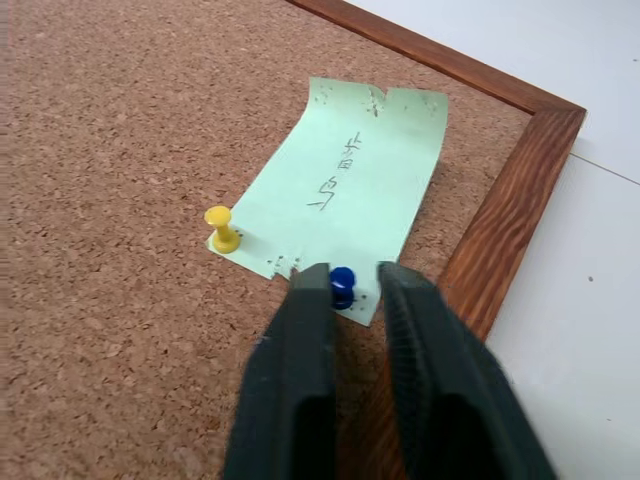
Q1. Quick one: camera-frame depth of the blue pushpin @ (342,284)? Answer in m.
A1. 0.098

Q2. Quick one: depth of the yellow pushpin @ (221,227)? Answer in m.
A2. 0.102

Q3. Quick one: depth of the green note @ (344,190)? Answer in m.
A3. 0.125

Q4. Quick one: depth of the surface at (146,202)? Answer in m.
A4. 0.115

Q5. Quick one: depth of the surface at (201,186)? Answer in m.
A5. 0.120

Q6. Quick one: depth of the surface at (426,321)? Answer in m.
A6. 0.071

